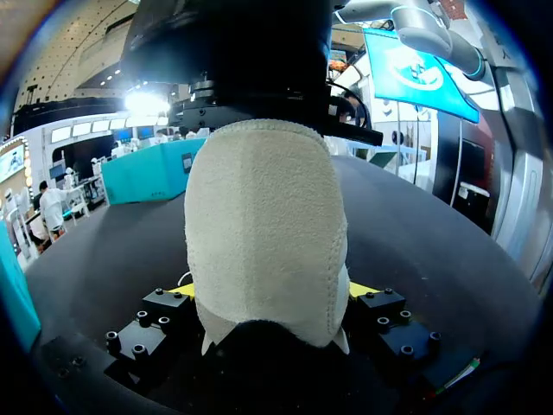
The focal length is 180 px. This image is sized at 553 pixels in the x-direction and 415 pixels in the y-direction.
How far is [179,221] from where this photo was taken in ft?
0.922

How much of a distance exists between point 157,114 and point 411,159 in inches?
271.76

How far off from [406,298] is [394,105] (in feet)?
14.266

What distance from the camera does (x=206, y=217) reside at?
58 mm

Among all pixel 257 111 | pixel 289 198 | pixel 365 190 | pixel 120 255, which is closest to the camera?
pixel 289 198

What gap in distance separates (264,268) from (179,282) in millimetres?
143

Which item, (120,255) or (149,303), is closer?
(149,303)

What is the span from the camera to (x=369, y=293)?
7.1 centimetres

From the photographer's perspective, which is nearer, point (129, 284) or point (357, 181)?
point (129, 284)

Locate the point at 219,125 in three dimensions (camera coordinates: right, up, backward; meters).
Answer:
(-0.031, 0.049, -0.092)

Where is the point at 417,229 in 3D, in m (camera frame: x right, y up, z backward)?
(0.208, -0.026, -0.205)

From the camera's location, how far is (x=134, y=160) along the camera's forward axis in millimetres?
354

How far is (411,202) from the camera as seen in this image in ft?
0.960

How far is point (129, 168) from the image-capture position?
14.31 inches

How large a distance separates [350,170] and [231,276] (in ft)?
1.936

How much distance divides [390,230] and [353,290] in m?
0.175

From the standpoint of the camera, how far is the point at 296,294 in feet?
0.184

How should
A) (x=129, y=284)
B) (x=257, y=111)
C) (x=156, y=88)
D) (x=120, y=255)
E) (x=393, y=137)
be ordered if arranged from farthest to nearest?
(x=156, y=88), (x=393, y=137), (x=120, y=255), (x=129, y=284), (x=257, y=111)

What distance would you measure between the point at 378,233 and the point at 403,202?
6.01 inches

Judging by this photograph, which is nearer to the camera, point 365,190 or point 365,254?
point 365,254

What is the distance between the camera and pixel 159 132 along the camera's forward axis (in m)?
4.556

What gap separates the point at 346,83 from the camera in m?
4.200

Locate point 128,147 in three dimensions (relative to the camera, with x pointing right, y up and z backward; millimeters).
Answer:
(-4373, 1922, -3905)
